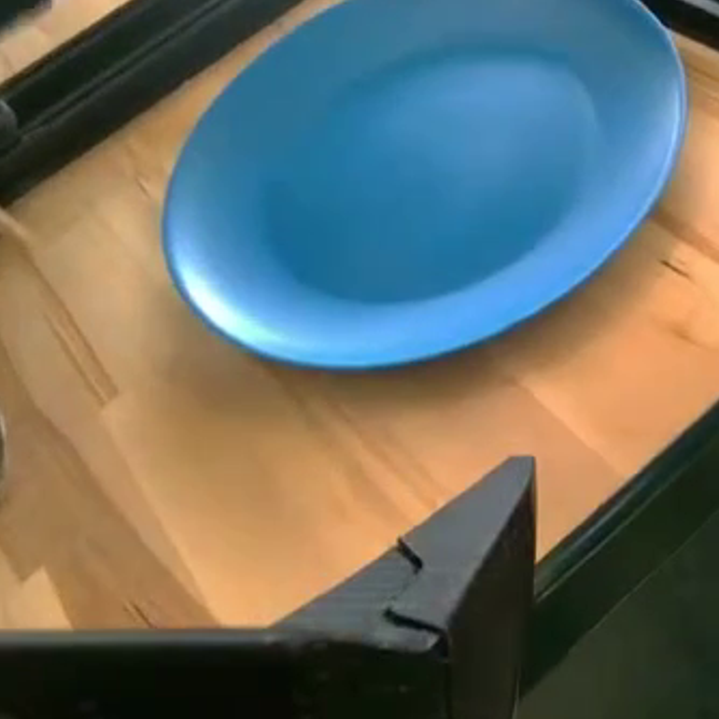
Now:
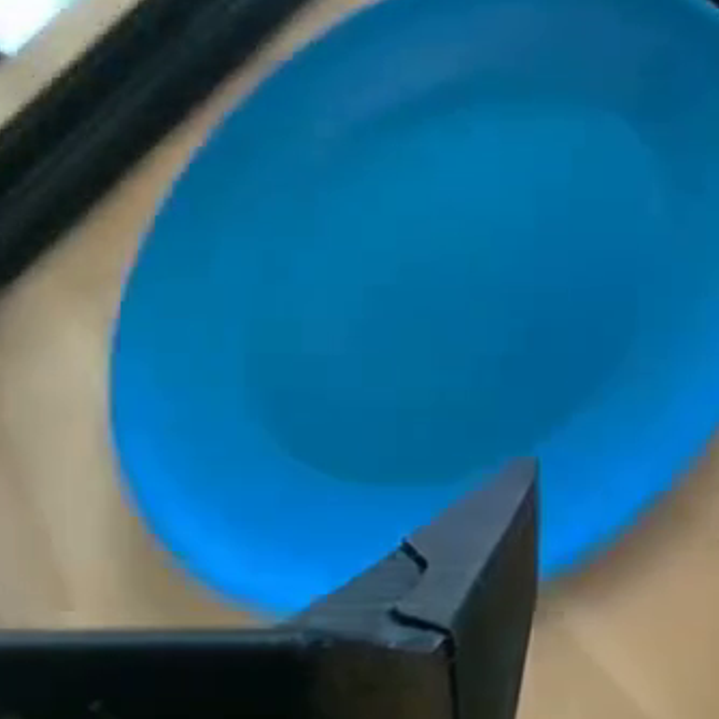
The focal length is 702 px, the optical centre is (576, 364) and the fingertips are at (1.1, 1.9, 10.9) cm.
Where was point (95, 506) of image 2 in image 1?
[135, 327]
